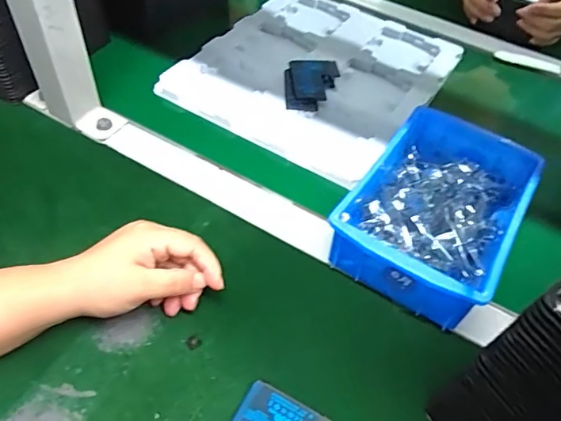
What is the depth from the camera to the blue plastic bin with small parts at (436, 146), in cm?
44.1
